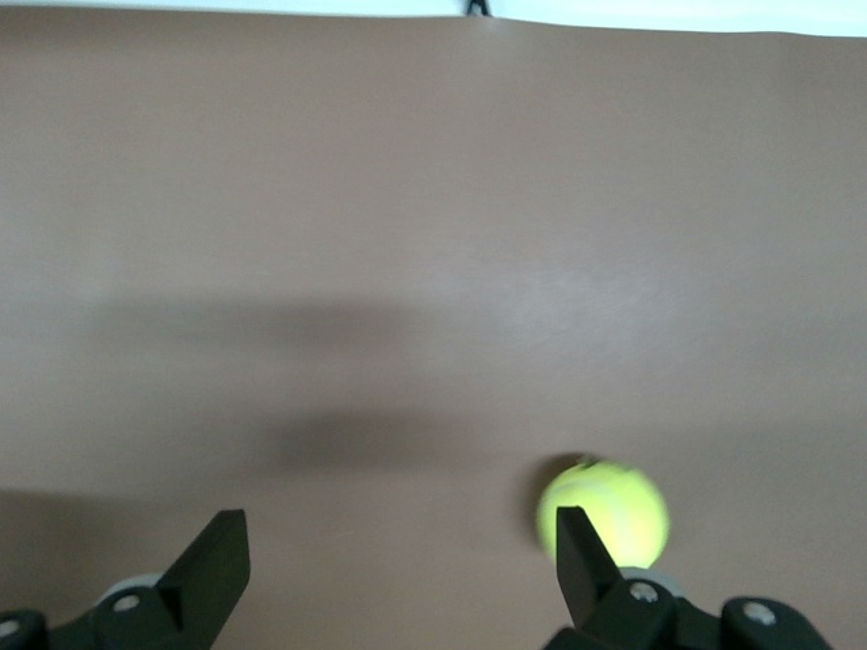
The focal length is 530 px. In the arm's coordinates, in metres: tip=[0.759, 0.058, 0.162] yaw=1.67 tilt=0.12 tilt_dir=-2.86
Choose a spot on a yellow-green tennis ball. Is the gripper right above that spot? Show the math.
Yellow-green tennis ball: pixel (625, 507)
Spot straight below the gripper: (423, 422)
Gap right in the image ~ 0.110 m
Gap up in the image ~ -0.038 m
Image right, in the arm's axes = (cos(yaw), sin(yaw)) = (cos(1.67), sin(1.67)) = (-0.099, 0.995)
Image up, in the arm's axes = (-sin(yaw), cos(yaw)) = (-0.995, -0.099)
Move = gap right * image right + gap up * image up = 0.110 * (-0.099, 0.995) + (-0.038) * (-0.995, -0.099) = (0.027, 0.113) m
New position = tip + move = (0.759, 0.058) + (0.027, 0.113) = (0.786, 0.171) m
Distance to move = sqrt(0.027**2 + 0.113**2) = 0.116 m
Lined up (within 0.02 m)? 0.116 >= 0.02, so no
